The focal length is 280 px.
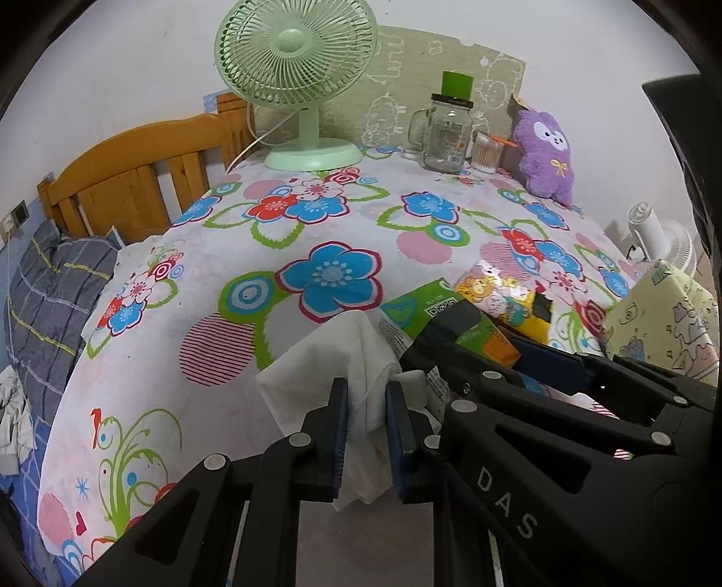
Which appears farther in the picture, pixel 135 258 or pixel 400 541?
pixel 135 258

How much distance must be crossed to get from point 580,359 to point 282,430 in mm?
149

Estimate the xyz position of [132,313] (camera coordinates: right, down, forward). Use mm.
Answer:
(-201, -2, 180)

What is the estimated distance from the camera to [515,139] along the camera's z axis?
0.422m

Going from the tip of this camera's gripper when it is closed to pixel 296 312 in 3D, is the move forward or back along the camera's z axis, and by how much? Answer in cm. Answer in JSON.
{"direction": "forward", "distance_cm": 6.2}

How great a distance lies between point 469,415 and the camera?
0.209ft

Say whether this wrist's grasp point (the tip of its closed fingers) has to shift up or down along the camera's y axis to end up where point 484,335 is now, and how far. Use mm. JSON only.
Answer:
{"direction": "up", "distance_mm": 24}

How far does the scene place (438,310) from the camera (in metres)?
0.149

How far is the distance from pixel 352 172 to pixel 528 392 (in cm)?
40.5

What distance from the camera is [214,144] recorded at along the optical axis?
17.89 inches

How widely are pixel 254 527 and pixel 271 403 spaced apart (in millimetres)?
85

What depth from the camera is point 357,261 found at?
23.5cm

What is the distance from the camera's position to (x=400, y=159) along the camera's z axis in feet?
1.501

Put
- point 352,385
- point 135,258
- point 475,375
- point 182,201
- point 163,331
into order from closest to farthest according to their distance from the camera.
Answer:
1. point 475,375
2. point 352,385
3. point 163,331
4. point 135,258
5. point 182,201

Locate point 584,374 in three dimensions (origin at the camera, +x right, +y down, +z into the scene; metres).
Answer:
(0.100, 0.027, 0.095)

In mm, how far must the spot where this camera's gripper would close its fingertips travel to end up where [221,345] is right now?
104

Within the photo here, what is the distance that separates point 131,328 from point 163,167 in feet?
1.933

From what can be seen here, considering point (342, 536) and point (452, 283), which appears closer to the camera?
point (342, 536)

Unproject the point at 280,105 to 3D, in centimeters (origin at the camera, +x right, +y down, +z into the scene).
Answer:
(-11.5, -29.1, 29.1)

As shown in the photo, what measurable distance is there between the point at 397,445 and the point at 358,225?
9.32 inches

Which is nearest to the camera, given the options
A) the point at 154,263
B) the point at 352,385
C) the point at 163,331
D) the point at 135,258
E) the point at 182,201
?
the point at 352,385

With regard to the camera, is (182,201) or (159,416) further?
(182,201)

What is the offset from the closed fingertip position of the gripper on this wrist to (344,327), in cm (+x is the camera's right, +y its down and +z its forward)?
(-1.0, -2.9, 1.2)

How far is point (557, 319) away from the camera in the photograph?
0.669ft

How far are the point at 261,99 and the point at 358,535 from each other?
1.489ft

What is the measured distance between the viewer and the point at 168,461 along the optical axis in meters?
0.112

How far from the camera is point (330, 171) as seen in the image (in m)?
0.387
